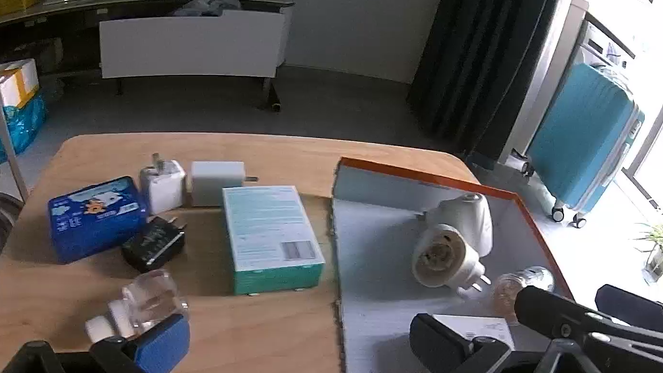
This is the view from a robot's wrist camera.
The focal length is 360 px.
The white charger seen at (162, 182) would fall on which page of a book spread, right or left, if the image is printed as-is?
Left
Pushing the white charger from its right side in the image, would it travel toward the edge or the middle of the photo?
The edge
